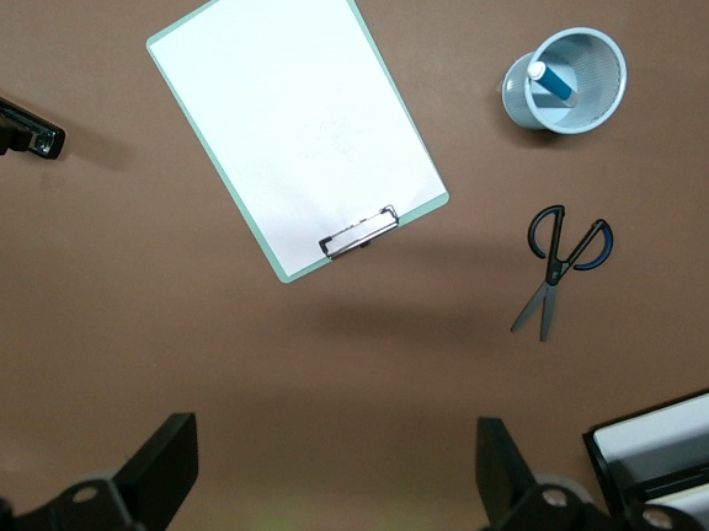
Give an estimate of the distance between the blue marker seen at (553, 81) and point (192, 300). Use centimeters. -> 46.5 centimeters.
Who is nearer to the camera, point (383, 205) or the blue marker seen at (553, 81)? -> The blue marker seen at (553, 81).
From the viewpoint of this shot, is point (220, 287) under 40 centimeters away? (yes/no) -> No.
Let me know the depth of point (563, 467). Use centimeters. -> 60.5 centimeters.
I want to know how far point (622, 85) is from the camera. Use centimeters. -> 40.6 centimeters.
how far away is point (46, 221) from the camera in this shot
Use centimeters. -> 58.0 centimeters.
